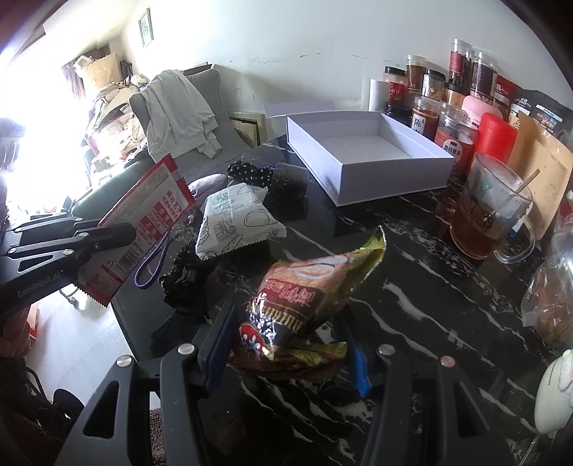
pixel of the crumpled gold-and-brown snack bag: <307, 297>
nearer of the spot at pixel <393, 275> and the spot at pixel <188, 409>: The spot at pixel <188, 409>.
estimated 3D distance, the spot at pixel <225, 150> to the spot at pixel <227, 279>: 880 mm.
